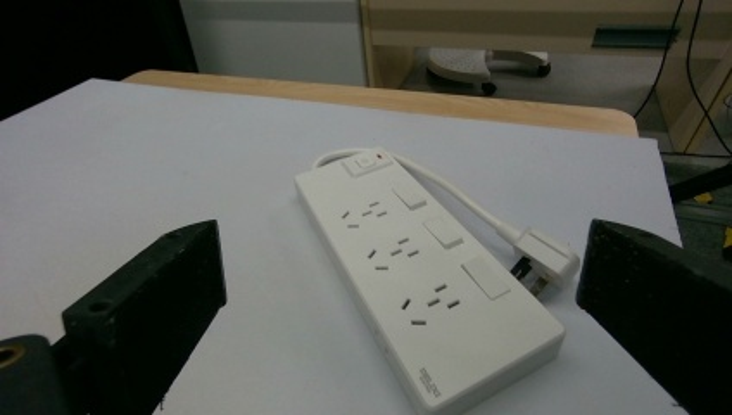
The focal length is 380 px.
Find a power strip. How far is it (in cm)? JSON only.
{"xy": [466, 332], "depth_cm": 19.8}
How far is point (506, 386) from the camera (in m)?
0.197
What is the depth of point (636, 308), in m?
0.076
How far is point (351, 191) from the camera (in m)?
0.296
